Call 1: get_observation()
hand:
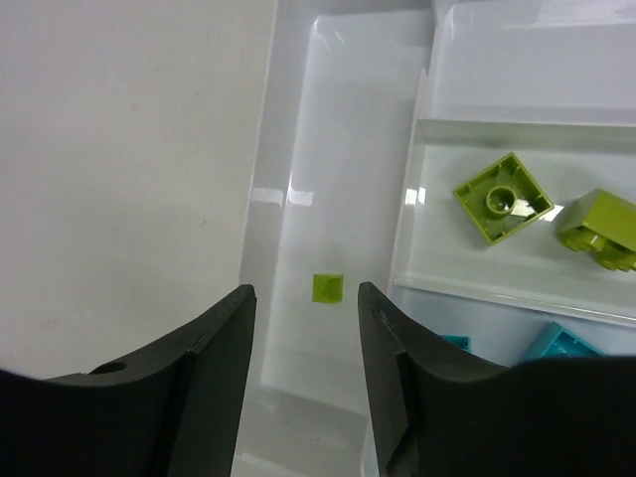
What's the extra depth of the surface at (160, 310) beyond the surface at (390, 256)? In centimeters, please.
6.2 centimetres

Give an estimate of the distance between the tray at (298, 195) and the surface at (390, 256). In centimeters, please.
6.8 centimetres

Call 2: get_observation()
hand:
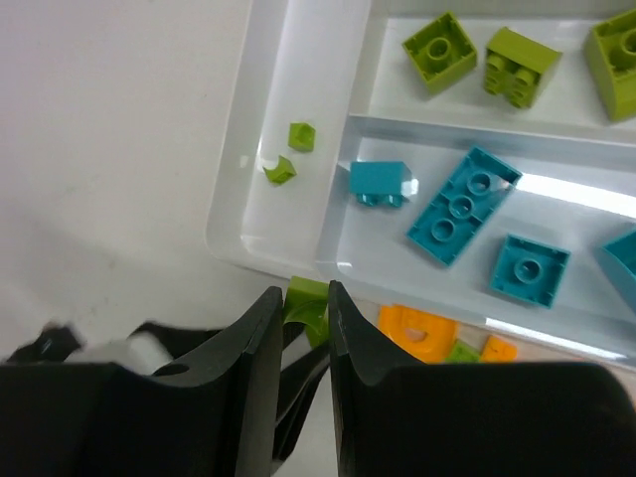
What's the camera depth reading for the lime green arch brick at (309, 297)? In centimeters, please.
14.7 centimetres

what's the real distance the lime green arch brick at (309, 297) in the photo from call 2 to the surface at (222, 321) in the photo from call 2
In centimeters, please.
18.0 centimetres

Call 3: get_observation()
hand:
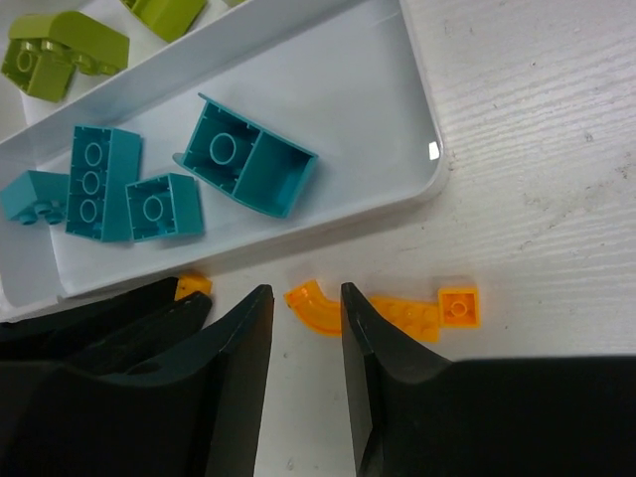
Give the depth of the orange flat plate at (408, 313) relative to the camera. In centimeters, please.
17.2 centimetres

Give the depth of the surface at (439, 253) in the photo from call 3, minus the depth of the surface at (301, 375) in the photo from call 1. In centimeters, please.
-6.2 centimetres

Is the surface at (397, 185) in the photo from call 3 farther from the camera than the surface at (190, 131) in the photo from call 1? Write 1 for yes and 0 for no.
0

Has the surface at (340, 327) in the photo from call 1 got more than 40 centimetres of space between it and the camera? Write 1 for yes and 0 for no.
0

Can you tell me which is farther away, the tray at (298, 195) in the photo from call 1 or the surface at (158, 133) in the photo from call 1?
the surface at (158, 133) in the photo from call 1

